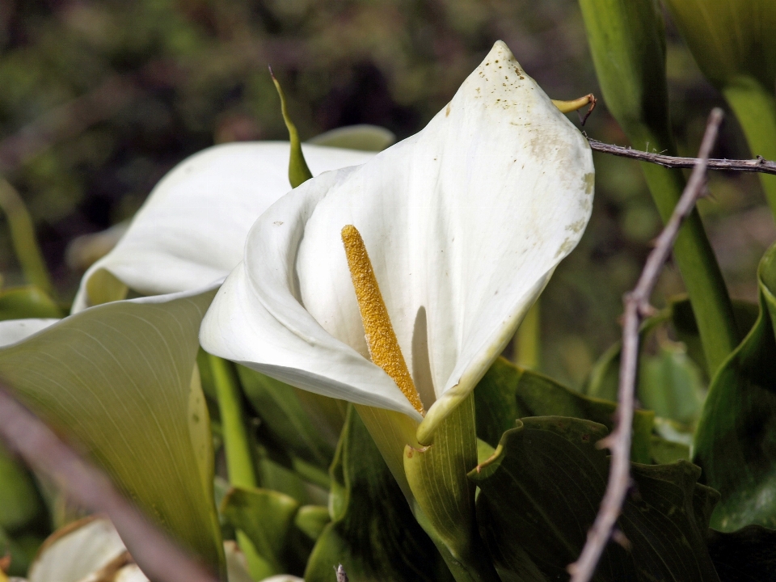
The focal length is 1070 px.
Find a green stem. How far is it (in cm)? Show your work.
Location: (529, 339)
Endpoints: (526, 368), (537, 299)
Apparent size = √((537 - 526)² + (368 - 299)²) = 70 px
Real size ≈ 3.6 cm
Distance = focal length · real size / apparent size = 1070 · 3.6 / 70 = 55.0 cm
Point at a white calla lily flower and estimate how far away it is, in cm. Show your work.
Location: (419, 249)
Endpoints: (255, 369), (575, 129)
Apparent size = √((575 - 255)² + (369 - 129)²) = 400 px
Real size ≈ 12.2 cm
Distance = focal length · real size / apparent size = 1070 · 12.2 / 400 = 32.6 cm
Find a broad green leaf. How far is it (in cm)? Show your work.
Location: (544, 400)
Endpoints: (474, 390), (651, 429)
Apparent size = √((651 - 474)² + (429 - 390)²) = 181 px
Real size ≈ 6.5 cm
Distance = focal length · real size / apparent size = 1070 · 6.5 / 181 = 38.4 cm
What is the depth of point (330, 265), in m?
0.35
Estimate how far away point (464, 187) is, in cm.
33.3
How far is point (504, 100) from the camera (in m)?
0.32
